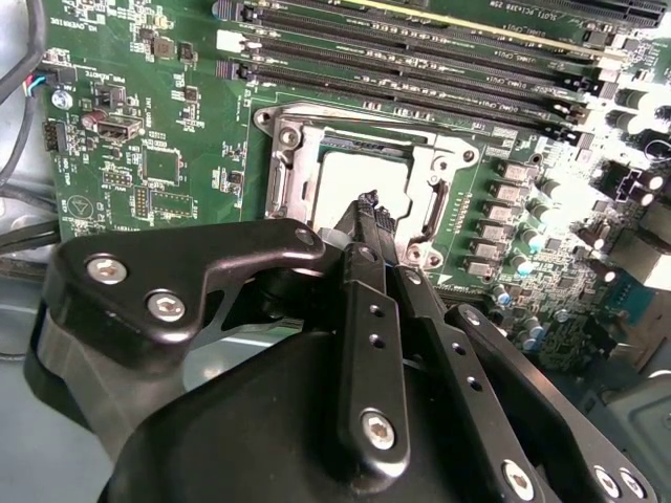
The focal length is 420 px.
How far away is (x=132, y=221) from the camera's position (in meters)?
0.205

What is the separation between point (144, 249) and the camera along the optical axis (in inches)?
3.23

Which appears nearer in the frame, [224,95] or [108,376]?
[108,376]

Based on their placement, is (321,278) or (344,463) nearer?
(344,463)

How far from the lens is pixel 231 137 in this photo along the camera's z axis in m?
0.186

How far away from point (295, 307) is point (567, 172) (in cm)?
15.5

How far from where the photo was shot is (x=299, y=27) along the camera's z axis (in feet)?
0.535

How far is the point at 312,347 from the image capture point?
8.6 centimetres

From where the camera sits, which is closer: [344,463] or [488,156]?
[344,463]

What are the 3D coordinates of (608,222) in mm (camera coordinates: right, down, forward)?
(138, -13, 207)

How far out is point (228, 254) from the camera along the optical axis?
94mm

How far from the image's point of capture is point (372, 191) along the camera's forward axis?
190mm

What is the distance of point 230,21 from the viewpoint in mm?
162

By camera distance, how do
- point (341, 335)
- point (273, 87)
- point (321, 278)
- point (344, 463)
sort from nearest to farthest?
point (344, 463)
point (341, 335)
point (321, 278)
point (273, 87)

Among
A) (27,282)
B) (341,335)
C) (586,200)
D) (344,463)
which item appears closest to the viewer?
(344,463)

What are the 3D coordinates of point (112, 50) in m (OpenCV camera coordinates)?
(-0.091, -0.082, 0.169)

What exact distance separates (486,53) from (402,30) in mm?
36

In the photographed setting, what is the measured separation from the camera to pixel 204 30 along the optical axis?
166mm

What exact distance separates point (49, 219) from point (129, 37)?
0.111 m

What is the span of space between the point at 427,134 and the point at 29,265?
22.8 cm

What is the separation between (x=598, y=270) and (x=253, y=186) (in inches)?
7.12

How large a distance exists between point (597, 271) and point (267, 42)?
0.195m

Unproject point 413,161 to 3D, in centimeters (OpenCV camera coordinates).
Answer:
(3.5, -3.9, 18.5)
